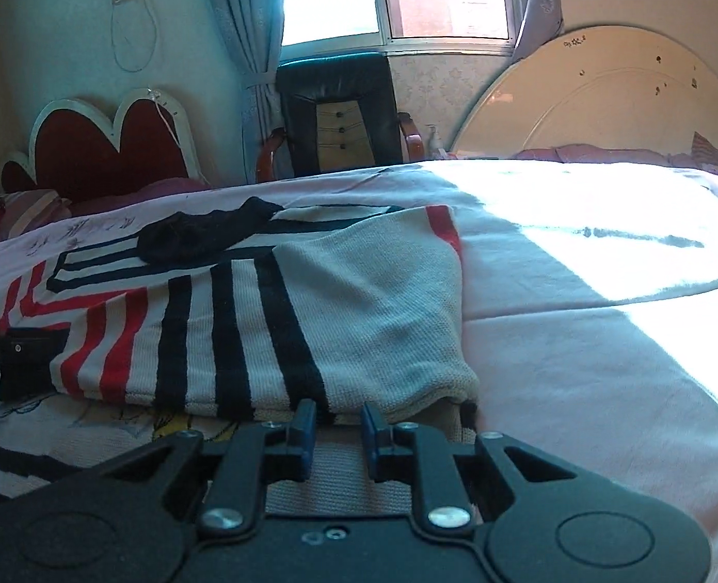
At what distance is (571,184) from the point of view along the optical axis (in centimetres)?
38.5

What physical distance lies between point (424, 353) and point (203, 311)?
153mm

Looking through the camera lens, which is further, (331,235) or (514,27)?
(514,27)

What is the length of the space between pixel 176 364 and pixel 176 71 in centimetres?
168.8

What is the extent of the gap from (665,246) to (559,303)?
6.53 inches

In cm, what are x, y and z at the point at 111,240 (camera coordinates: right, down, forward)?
(-29.0, -6.6, 38.5)

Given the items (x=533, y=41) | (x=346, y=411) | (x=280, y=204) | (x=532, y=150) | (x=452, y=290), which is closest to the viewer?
(x=346, y=411)

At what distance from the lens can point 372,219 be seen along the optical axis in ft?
0.973

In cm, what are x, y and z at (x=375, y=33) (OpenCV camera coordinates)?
(8.2, -107.5, 133.7)

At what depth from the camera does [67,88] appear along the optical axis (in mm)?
1316

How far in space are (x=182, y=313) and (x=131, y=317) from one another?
45 millimetres

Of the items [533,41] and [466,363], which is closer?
[466,363]

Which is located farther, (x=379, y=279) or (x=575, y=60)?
(x=575, y=60)

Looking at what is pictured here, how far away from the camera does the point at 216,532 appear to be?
50 millimetres

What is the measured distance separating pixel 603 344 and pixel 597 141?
66.39 inches

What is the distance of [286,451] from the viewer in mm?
89

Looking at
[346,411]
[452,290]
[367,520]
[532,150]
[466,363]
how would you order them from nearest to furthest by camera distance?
[367,520]
[346,411]
[466,363]
[452,290]
[532,150]

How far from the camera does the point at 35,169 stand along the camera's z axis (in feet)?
4.859

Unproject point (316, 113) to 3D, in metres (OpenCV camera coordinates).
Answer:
(-0.158, -0.692, 1.376)

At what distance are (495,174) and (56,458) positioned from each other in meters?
0.479

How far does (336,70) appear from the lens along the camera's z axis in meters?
1.306

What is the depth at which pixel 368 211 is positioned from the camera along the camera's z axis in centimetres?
34.2

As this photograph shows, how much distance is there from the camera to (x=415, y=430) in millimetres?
95
